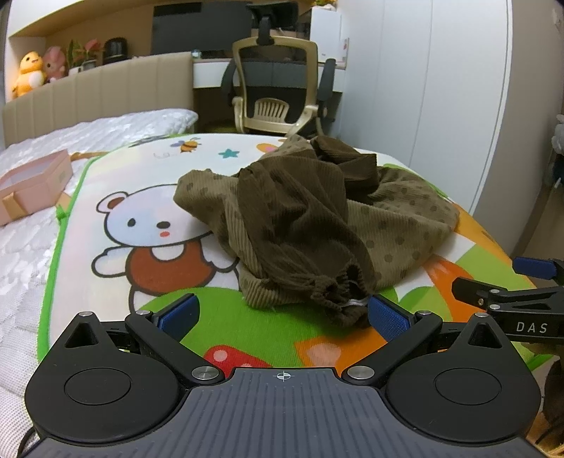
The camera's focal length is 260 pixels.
Depth-wise, the bright cartoon mat at [148, 226] or pixel [264, 210]: which comes first?
A. pixel [264, 210]
B. the bright cartoon mat at [148, 226]
A.

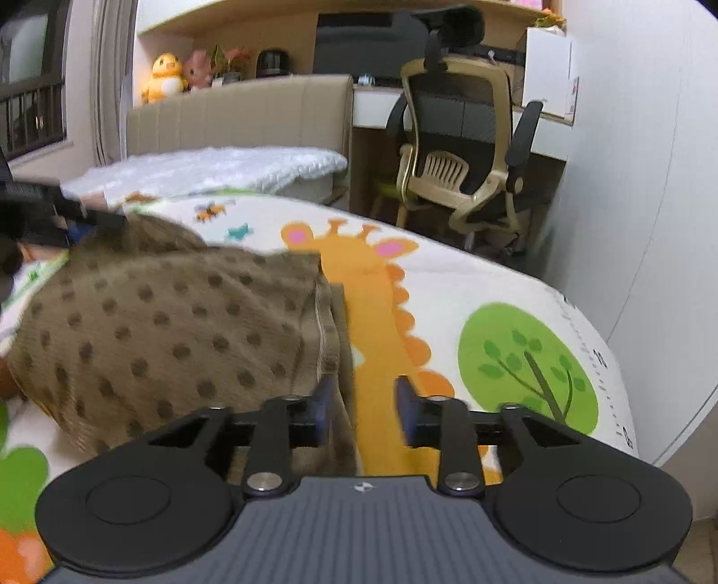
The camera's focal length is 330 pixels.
Depth-wise, the beige office chair at [462, 170] or the white quilted blanket at [215, 173]: which comes first?
A. the white quilted blanket
B. the beige office chair
A.

